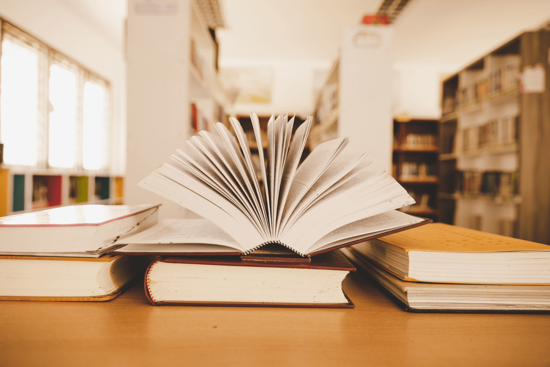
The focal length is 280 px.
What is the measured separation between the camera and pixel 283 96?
536 cm

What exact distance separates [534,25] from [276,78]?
12.6 ft

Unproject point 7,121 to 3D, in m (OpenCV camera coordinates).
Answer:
(-2.79, -0.65, 2.96)

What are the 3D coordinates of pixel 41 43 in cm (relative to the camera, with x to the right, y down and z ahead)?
(-273, -164, 331)

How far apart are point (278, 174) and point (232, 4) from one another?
3877 mm

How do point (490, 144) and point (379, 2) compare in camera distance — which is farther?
point (379, 2)

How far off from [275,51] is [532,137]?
386 cm

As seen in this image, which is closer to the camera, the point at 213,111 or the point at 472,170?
the point at 213,111

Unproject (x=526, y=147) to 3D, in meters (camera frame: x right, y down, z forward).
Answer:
(1.98, -0.28, 2.23)

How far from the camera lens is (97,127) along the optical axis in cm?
457

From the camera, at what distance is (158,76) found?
5.16 ft

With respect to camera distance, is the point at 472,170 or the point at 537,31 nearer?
the point at 537,31

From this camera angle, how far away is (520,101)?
2.26 metres

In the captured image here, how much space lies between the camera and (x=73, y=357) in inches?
9.8

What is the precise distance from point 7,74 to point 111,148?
206cm

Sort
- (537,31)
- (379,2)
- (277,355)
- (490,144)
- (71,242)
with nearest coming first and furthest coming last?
1. (277,355)
2. (71,242)
3. (537,31)
4. (490,144)
5. (379,2)

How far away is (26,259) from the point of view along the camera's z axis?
13.4 inches

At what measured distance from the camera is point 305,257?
0.36 m

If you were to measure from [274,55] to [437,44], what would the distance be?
264 centimetres

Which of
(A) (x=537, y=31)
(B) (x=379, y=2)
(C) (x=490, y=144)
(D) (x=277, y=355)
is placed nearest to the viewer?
(D) (x=277, y=355)

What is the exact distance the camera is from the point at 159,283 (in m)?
0.35

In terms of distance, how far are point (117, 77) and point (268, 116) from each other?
283 cm

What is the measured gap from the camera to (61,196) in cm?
326
